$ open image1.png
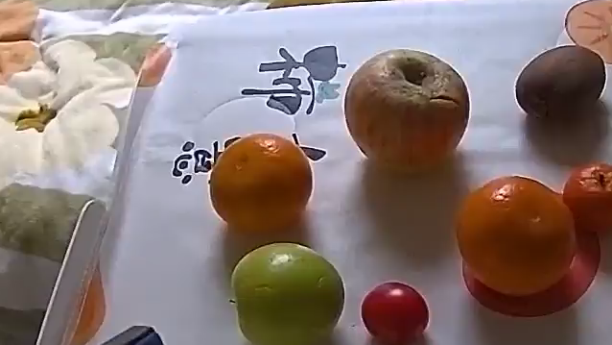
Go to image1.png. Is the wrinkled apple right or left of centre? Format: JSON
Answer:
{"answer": "right"}
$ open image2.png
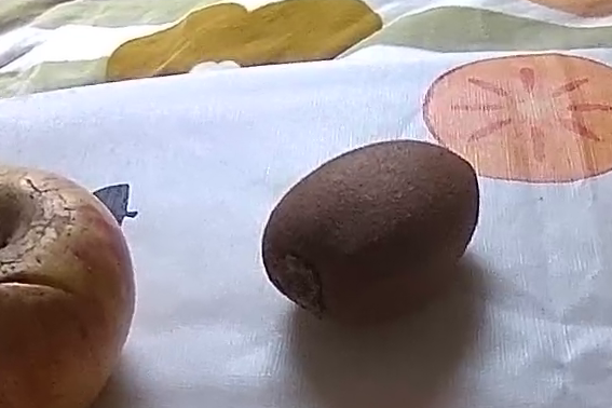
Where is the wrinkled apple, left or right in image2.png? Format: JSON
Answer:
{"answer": "left"}
